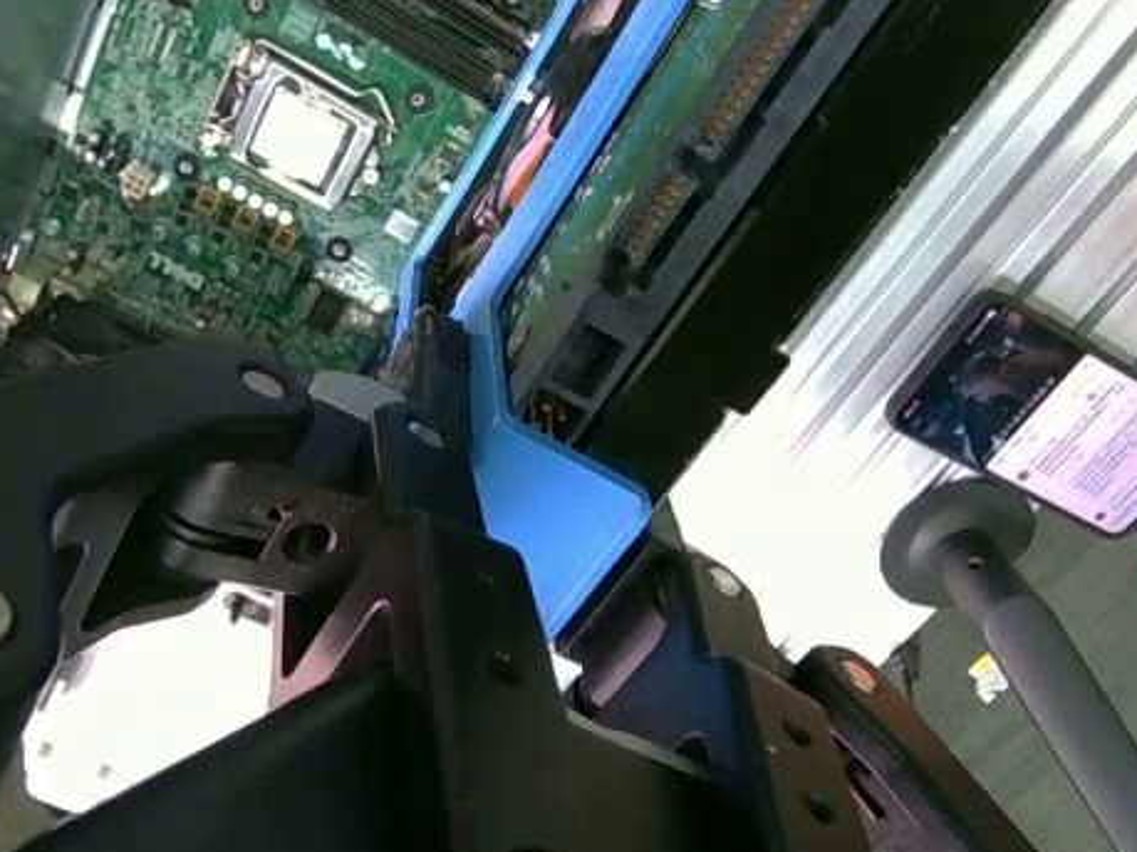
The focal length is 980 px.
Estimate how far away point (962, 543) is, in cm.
51.7
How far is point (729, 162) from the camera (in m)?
0.12
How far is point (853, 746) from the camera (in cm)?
11.0
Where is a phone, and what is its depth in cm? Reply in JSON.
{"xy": [1016, 399], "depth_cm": 48.0}
